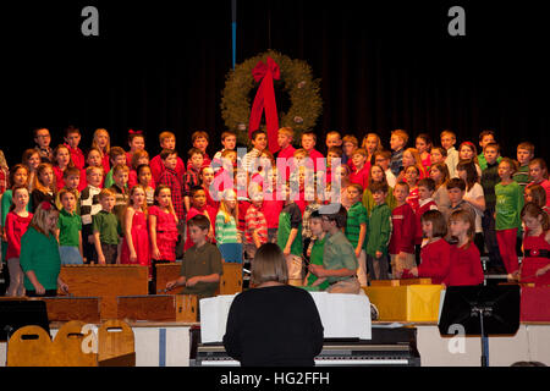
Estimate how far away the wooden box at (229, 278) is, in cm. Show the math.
Endpoints: (230, 262), (230, 294)
Physical size ~ 32.4 cm
Size in the image = 294 - 262 = 32 px
Focal length ~ 810 px
Depth = focal length * physical size / size in the image = 810 * 32.4 / 32 = 820.1 cm
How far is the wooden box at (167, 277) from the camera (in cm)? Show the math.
Endpoints: (169, 262), (169, 293)
Physical size ~ 31.2 cm
Size in the image = 293 - 262 = 31 px
Depth = focal length * physical size / size in the image = 810 * 31.2 / 31 = 815.2 cm
